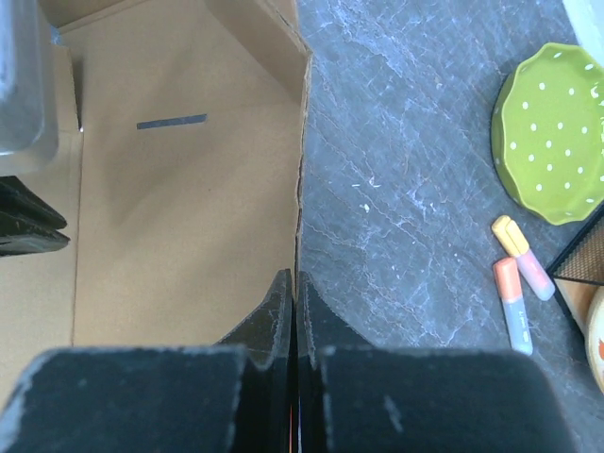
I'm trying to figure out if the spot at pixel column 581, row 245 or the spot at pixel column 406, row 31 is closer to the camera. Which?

spot at pixel column 406, row 31

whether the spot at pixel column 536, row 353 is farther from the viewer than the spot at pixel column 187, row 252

yes

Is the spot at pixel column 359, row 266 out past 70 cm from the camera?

no

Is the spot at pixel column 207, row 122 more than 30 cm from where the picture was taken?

no

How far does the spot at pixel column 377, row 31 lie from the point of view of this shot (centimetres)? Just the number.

33.6

